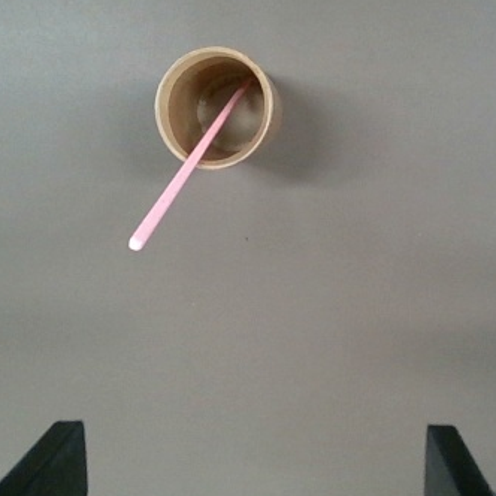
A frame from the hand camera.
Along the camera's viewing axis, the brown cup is 503 mm out.
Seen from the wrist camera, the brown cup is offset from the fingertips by 74 mm left.
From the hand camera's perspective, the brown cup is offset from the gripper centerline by 125 mm up.
